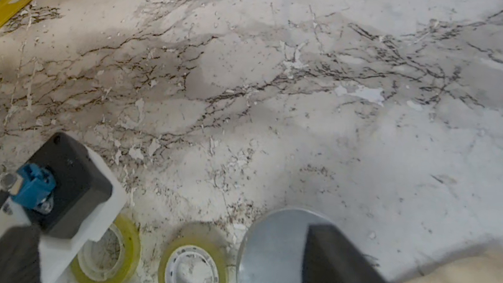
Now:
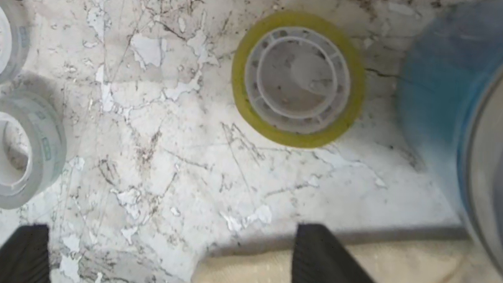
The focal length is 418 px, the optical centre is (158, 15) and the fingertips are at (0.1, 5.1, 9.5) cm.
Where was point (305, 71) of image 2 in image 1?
[200, 274]
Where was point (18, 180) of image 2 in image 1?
out of view
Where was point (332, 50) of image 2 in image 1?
[207, 257]
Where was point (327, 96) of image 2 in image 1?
out of view
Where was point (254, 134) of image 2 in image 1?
out of view
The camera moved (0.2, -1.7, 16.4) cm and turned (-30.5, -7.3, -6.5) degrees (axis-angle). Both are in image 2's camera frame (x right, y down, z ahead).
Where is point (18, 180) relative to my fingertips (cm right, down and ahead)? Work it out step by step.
Same point in image 1: out of view, so can't triangulate
Depth by eye ≈ 19.9 cm
Right of the camera ≈ -6.7 cm
Down from the camera ≈ 7.3 cm
Offset = (right, down, depth) - fingertips = (-6.7, 7.3, 19.9) - (0.1, 5.1, 9.5) = (-6.8, 2.2, 10.4) cm
Between the fingers? no
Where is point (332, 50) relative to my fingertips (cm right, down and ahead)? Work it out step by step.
Same point in image 1: (207, 257)
Lens distortion: small
Corrected for the turn = (207, 257) rotated by (30.5, 7.3, 6.5) degrees = (240, 20)
Disparity in x = 240 - 332 = -92 px
Pixels from centre = 240 - 158 = 82 px
Depth = (focal length · move right - pixels from centre · move ahead) / disparity = (418 · 0.2 - 82 · 16.4) / (-92) = (83.6 - 1344.8) / (-92) = -1261.2 / (-92) = 13.7 cm
Right of the camera = (x - centre x) · depth / focal length = (332 - 158) · 13.7 / 418 = 5.7 cm
Down from the camera = (y - centre y) · depth / focal length = (50 - 15) · 13.7 / 418 = 1.1 cm
Offset = (right, down, depth) - fingertips = (5.7, 1.1, 13.7) - (0.1, 5.1, 9.5) = (5.6, -4.0, 4.2) cm
Between the fingers? no
